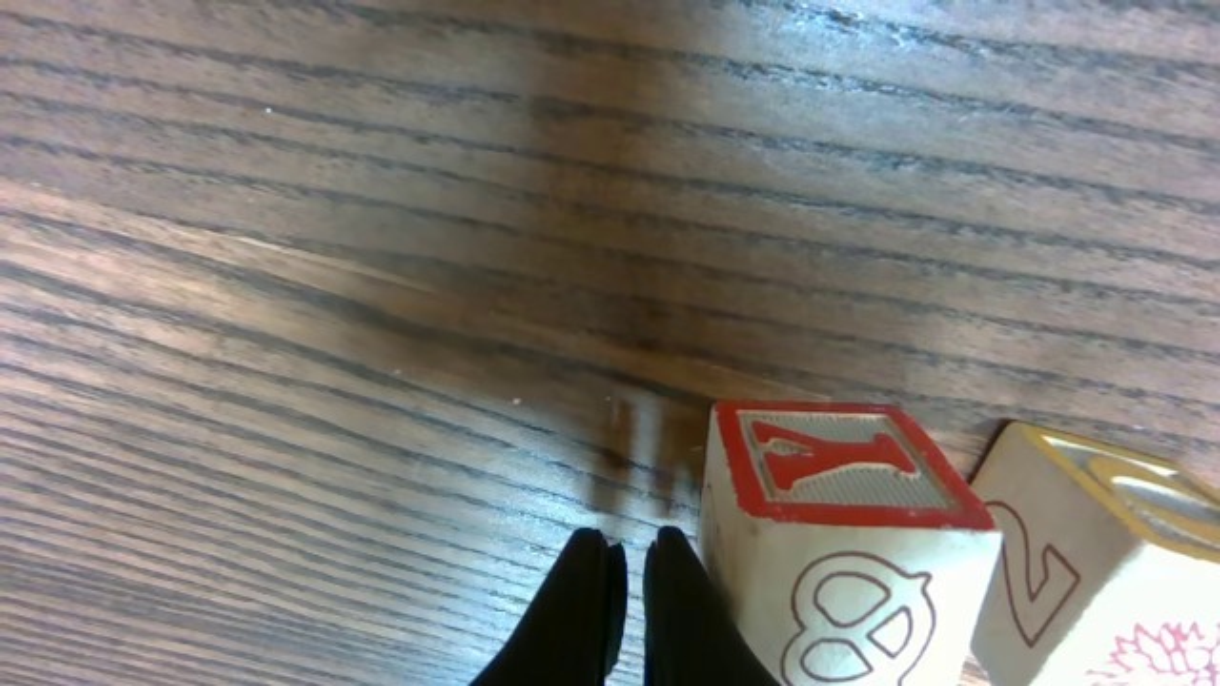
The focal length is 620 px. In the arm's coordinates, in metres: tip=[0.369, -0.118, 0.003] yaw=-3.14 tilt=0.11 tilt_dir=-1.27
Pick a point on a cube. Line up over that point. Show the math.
Cube: at (849, 534)
Spot straight below the gripper: (608, 520)
Offset right in the image ≈ 0.028 m
Offset up in the image ≈ 0.022 m, after correcting for the viewing angle (in raw pixels, the point is below the landing spot)
Image right, in the arm's axes = (cos(yaw), sin(yaw)) = (cos(-3.14), sin(-3.14)) = (-1.000, -0.002)
Image up, in the arm's axes = (-sin(yaw), cos(yaw)) = (0.002, -1.000)
Move = offset right · image right + offset up · image up = 0.028 · (-1.000, -0.002) + 0.022 · (0.002, -1.000) = (-0.028, -0.022) m
Target = tip + move = (0.369, -0.118) + (-0.028, -0.022) = (0.341, -0.140) m
Distance to move = √((-0.028)² + (-0.022)²) = 0.036 m
Lined up to begin with (within 0.02 m)? 0.036 ≥ 0.02, so no
